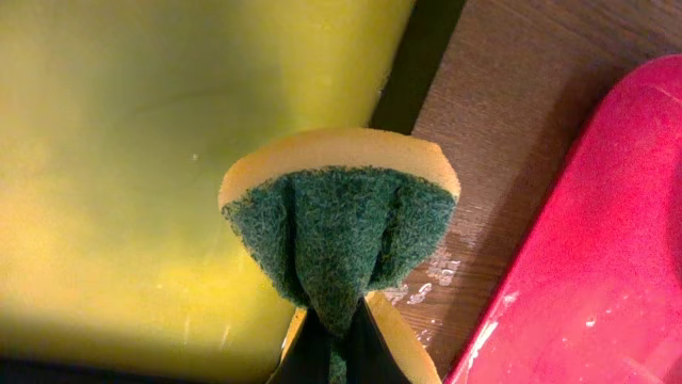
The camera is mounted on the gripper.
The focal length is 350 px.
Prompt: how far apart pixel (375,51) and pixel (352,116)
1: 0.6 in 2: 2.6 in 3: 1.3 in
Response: 3

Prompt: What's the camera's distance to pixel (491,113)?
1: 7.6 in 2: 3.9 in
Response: 1

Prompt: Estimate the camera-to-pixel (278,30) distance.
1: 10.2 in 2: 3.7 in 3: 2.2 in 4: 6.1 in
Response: 4

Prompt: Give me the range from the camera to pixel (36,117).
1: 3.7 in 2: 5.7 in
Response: 2

